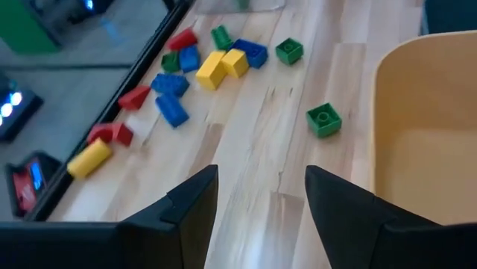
(1) In a mirror-image copy of this photo, is the red wedge-like block at (131, 101) to the right or left of the green block at (323, 119)?
A. left
B. right
Solution: B
(2) In a frame centered on the red wedge-like block at (131, 101) with image x pointing right, is the x coordinate of the blue block at (256, 51) negative or positive?
A. negative
B. positive
Solution: B
